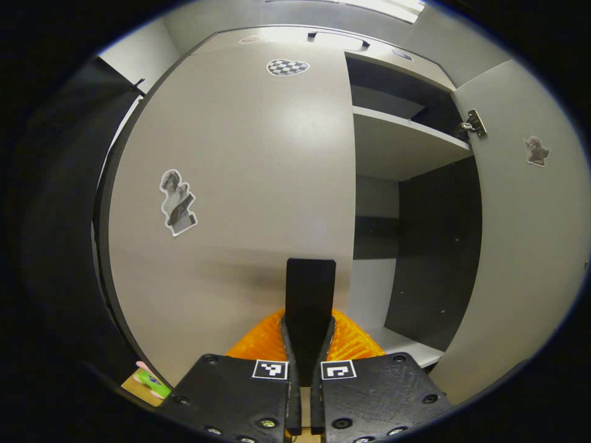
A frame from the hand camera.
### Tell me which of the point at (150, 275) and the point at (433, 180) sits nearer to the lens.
the point at (150, 275)

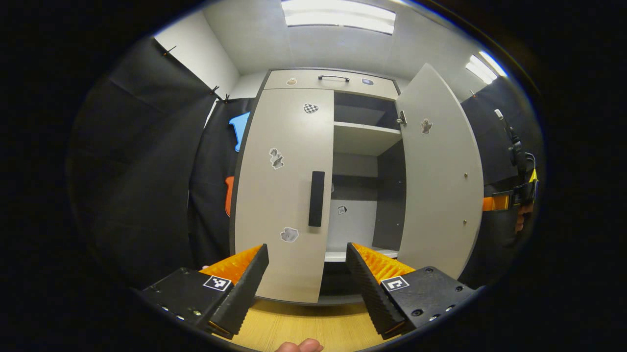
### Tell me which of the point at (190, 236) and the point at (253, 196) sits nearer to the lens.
the point at (253, 196)

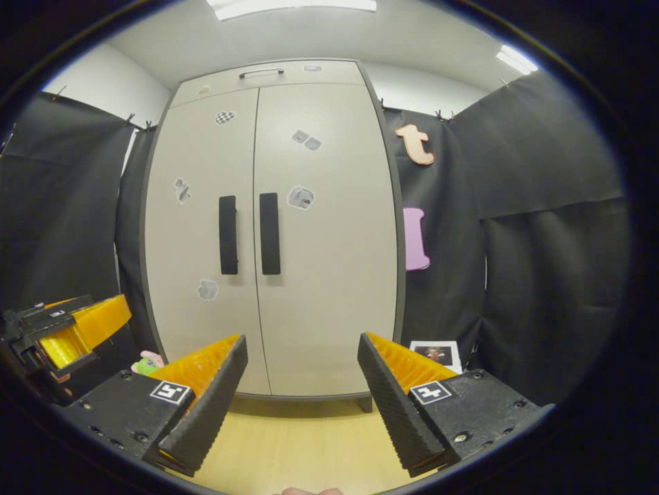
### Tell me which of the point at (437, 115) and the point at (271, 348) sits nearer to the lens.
the point at (271, 348)

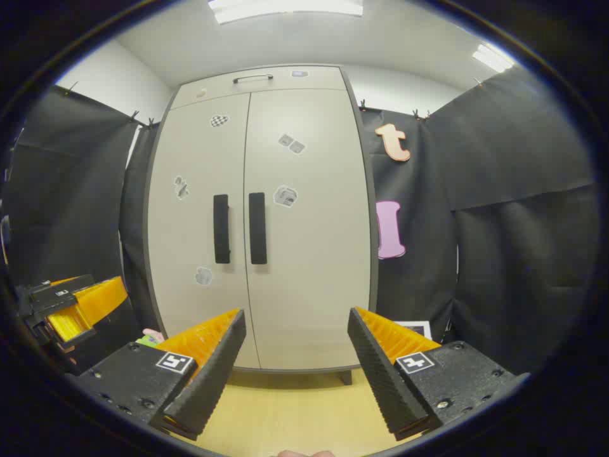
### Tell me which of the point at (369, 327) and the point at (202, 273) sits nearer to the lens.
the point at (369, 327)

